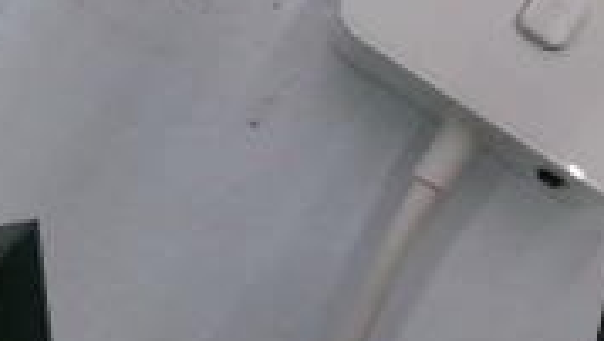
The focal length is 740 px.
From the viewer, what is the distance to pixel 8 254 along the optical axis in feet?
0.31

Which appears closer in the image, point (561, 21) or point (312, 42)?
point (561, 21)

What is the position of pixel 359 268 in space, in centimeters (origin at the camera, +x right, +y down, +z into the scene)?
(1.5, 2.7, 19.8)

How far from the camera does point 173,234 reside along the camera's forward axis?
0.652 feet

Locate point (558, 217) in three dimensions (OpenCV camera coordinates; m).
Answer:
(0.068, 0.013, 0.199)

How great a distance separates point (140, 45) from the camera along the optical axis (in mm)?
201

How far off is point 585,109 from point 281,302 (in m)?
0.09

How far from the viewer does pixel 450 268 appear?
0.20 meters

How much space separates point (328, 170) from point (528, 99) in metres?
0.06

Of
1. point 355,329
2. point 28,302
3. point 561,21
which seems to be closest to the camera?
point 28,302

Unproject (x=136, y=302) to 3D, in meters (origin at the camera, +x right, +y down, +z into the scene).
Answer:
(-0.046, 0.036, 0.198)

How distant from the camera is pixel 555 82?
0.558 feet

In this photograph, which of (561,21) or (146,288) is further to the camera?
(146,288)

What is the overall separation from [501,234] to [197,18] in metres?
0.10

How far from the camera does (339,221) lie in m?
0.20

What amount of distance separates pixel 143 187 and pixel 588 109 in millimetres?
113

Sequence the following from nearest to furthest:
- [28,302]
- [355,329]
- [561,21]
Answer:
[28,302] → [561,21] → [355,329]

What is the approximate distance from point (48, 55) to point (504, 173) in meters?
0.13

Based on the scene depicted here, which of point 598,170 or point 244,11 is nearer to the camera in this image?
point 598,170

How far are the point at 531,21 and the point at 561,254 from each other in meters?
0.07

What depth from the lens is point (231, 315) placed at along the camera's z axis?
198 millimetres

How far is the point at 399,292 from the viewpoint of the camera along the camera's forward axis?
198 millimetres

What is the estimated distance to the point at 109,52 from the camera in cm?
20.1
